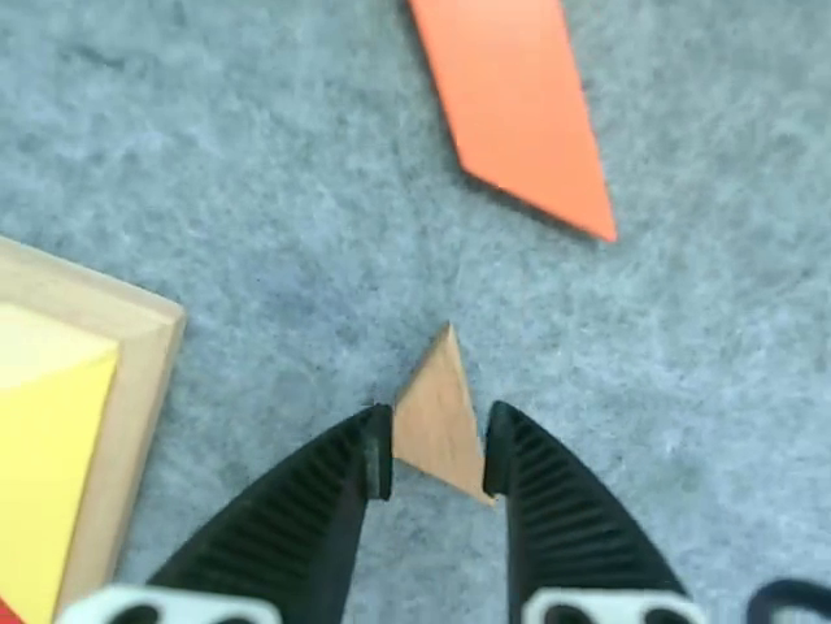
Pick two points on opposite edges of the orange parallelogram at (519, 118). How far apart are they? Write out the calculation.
Real span ≈ 2.5 cm
Opposite edges: (453, 135), (584, 102)
Apparent span = sqrt((584 - 453)^2 + (135 - 102)^2) = 135 px
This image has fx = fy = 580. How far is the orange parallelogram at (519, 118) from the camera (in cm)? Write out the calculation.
Distance from the camera = focal length * real span / apparent span = 580 * 2.5 / 135 = 10.7 cm
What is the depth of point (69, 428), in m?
0.135
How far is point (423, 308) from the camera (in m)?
0.134
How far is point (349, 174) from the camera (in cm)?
12.4
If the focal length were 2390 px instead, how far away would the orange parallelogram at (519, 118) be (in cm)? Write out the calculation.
Distance from the camera = focal length * real span / apparent span = 2390 * 2.5 / 135 = 44.3 cm
